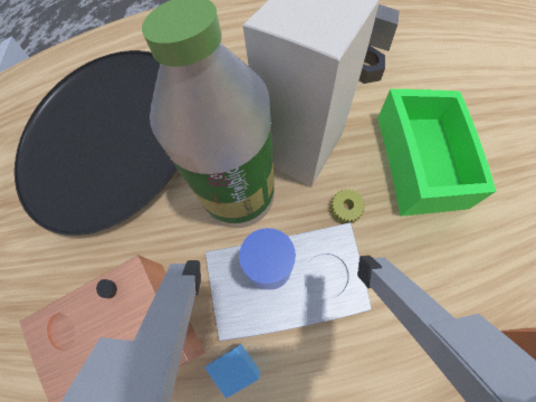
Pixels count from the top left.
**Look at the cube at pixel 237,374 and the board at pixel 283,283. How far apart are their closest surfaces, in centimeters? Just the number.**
0.5

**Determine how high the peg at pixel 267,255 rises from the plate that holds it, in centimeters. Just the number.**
6.5

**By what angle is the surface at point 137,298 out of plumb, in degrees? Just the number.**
90

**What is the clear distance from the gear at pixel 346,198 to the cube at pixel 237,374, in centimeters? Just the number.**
13.1

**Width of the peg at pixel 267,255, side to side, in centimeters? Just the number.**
3.4

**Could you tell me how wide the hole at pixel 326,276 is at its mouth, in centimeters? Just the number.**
3.8

